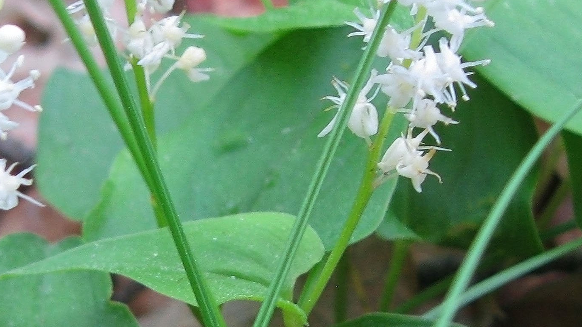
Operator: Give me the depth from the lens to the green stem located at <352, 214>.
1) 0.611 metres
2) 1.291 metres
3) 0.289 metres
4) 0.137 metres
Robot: 4)
